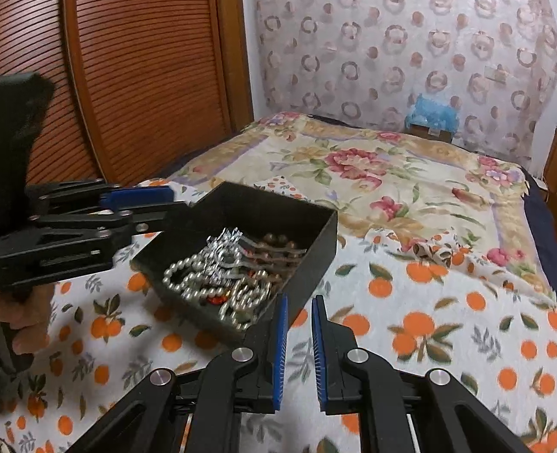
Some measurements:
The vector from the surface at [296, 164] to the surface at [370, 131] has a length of 0.48 m.
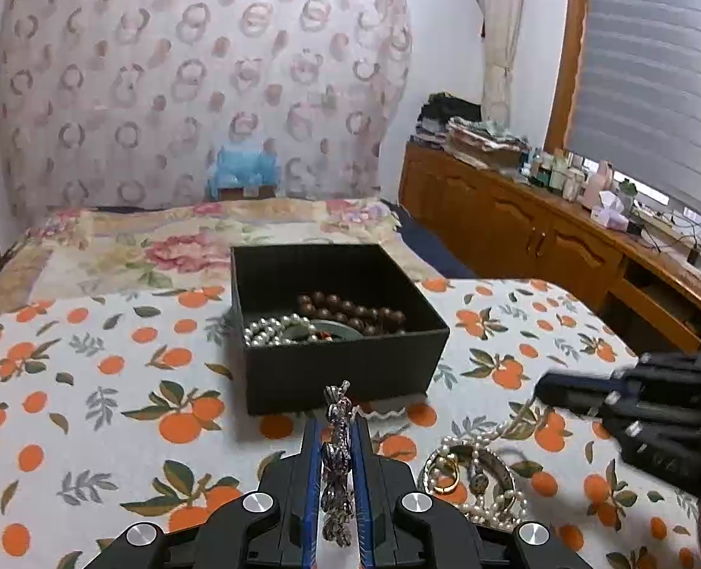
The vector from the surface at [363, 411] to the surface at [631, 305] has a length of 1.25 m.
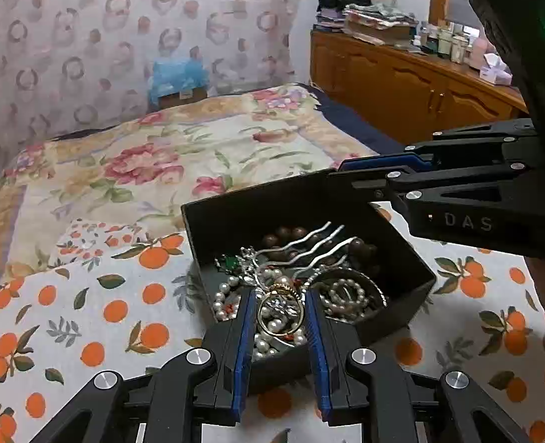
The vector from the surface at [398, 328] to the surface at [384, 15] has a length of 1.70 m.
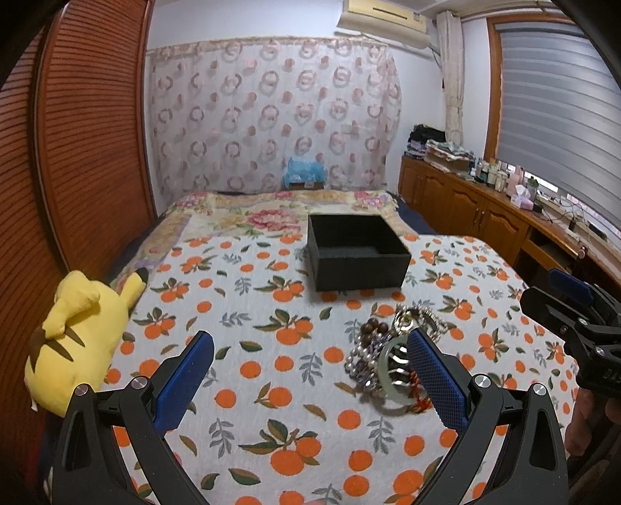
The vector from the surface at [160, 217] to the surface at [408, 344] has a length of 1.40 m.
